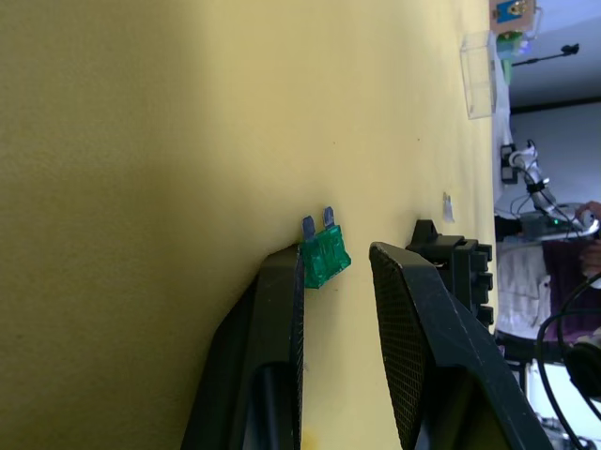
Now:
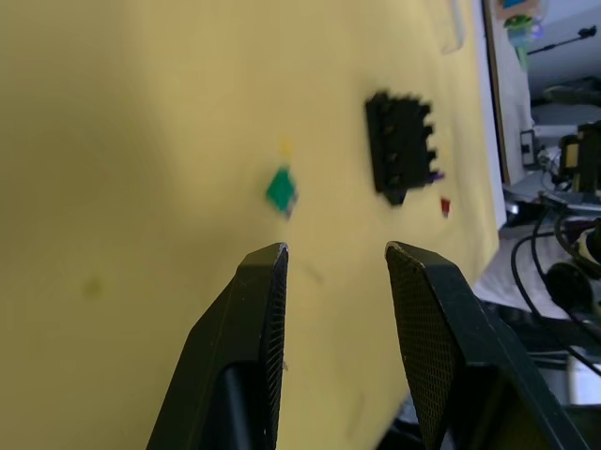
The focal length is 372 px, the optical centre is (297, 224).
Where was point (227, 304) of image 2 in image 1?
on the gripper
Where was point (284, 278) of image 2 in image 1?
on the gripper
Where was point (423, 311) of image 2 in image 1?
on the gripper
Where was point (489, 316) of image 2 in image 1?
on the gripper
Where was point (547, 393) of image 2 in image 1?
on the gripper
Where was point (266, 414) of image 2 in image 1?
on the gripper
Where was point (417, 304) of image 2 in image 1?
on the gripper
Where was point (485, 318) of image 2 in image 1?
on the gripper
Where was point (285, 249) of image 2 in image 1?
on the gripper
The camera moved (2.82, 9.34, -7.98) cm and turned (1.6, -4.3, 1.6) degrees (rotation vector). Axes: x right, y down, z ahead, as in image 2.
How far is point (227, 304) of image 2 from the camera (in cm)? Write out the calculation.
In image 1: it moves with the camera, so can't triangulate
Depth ≈ 6.9 cm
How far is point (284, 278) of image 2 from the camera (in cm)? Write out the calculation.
In image 1: it moves with the camera, so can't triangulate
Depth ≈ 9.3 cm
